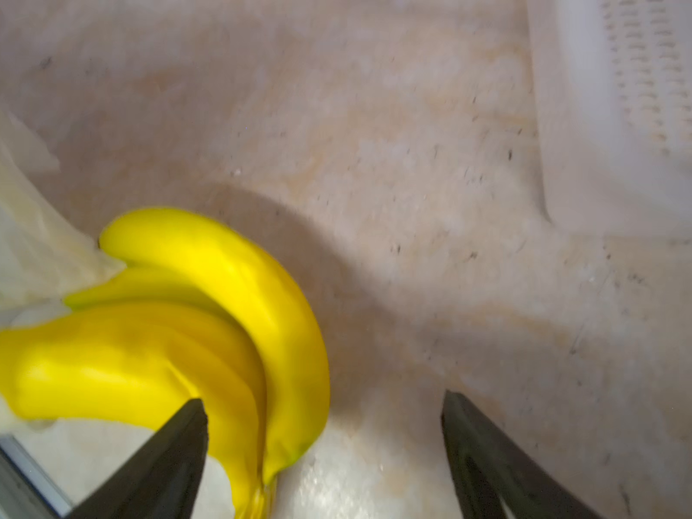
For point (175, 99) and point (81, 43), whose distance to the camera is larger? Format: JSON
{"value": "point (81, 43)"}

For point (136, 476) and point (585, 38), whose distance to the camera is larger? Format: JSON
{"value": "point (585, 38)"}

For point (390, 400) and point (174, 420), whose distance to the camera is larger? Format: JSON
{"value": "point (390, 400)"}

